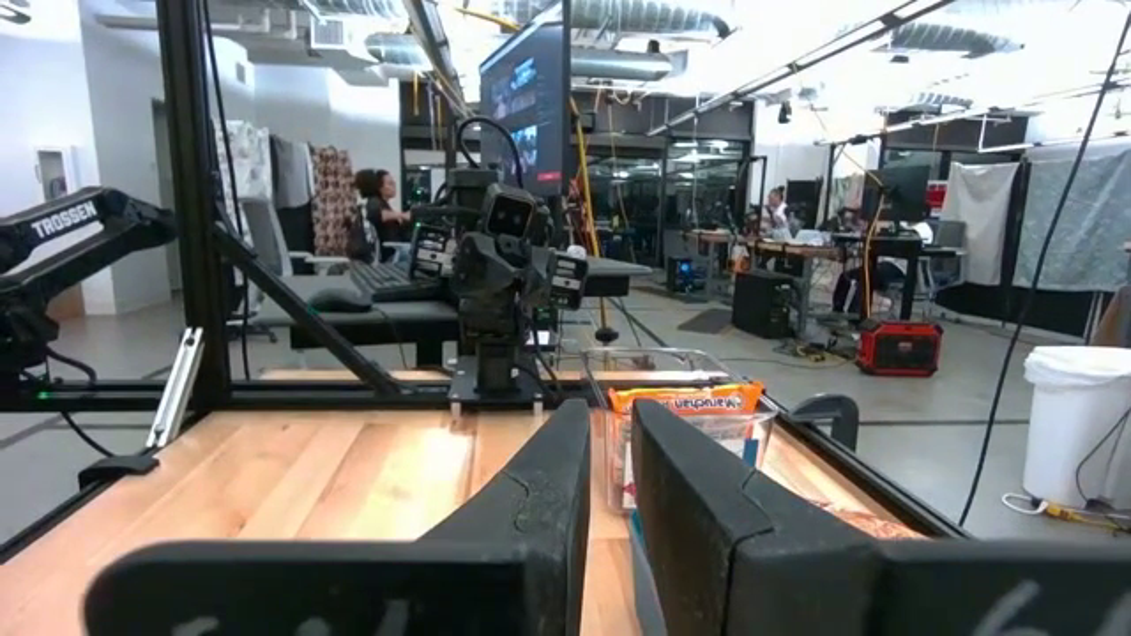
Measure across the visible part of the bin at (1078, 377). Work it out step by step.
Actual size ≈ 61.2 cm
Edges: (1077, 347), (1077, 506)
Size in the image = 506 - 347 = 159 px
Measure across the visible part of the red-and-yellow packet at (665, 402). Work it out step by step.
Actual size ≈ 13.1 cm
Edges: (610, 405), (759, 397)
Size in the image = sqrt((759 - 610)^2 + (405 - 397)^2) = 149 px
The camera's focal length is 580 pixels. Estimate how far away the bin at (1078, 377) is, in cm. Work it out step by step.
Depth = focal length * actual size / size in the image = 580 * 61.2 / 159 = 223.2 cm
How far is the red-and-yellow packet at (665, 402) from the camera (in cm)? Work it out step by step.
Depth = focal length * actual size / size in the image = 580 * 13.1 / 149 = 51.0 cm
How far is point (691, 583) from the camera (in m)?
0.075
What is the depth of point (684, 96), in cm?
552.6
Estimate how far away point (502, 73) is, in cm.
136.0
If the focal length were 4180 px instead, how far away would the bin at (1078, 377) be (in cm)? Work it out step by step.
Depth = focal length * actual size / size in the image = 4180 * 61.2 / 159 = 1608.9 cm
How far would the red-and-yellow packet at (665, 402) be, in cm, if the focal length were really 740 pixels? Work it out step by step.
Depth = focal length * actual size / size in the image = 740 * 13.1 / 149 = 65.1 cm
